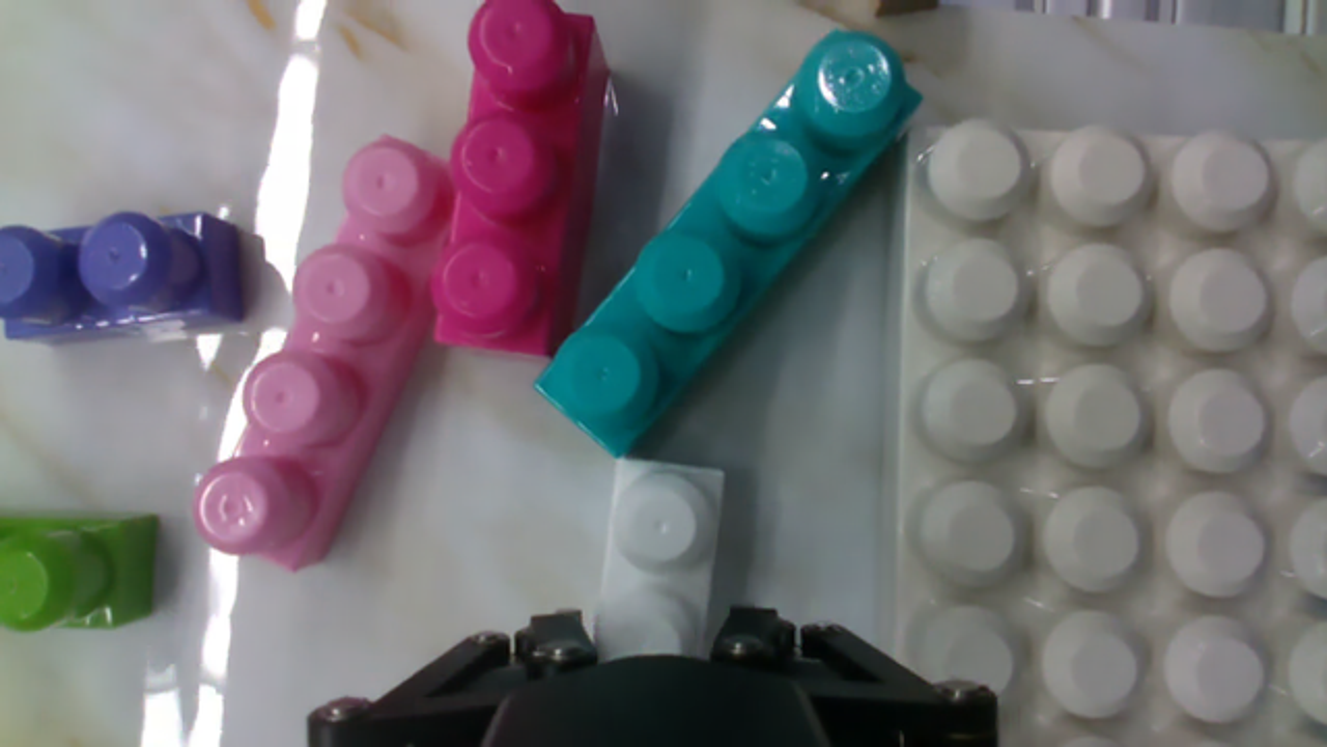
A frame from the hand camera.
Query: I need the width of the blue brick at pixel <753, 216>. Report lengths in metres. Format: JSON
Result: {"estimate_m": 0.031}
